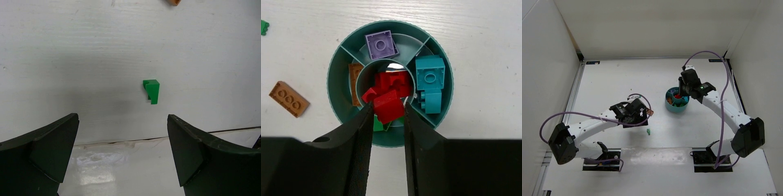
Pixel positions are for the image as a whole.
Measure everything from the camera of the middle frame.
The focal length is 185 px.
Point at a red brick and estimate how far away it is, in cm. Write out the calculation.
Pixel: (388, 105)
Endpoints: (382, 95), (394, 120)
Apparent size = sqrt((394 - 382)**2 + (120 - 95)**2) = 28 px
Real size ~ 2.1 cm
Distance from the camera = focal length * real size / apparent size = 185 * 2.1 / 28 = 13.9 cm
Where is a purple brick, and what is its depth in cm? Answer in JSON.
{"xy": [381, 45], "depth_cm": 23.4}
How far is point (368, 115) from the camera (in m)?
0.116
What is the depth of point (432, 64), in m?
0.206
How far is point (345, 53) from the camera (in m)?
0.238
